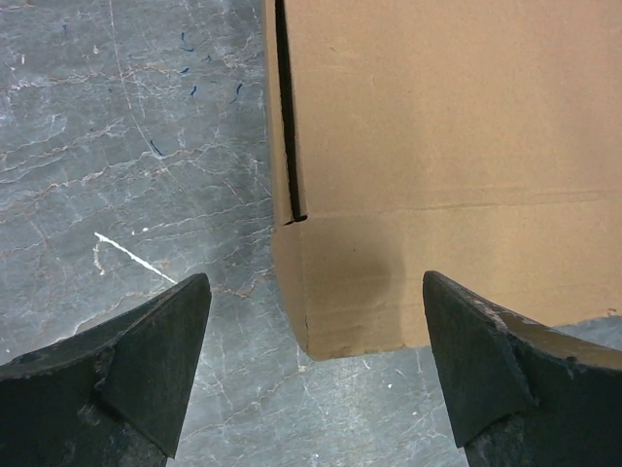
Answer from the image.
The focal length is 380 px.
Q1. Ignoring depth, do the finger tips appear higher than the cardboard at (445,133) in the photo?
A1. No.

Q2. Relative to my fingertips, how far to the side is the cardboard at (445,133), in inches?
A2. My estimate is 2.6 in right.

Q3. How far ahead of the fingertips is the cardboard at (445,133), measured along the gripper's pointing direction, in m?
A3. That'd be 0.077 m.

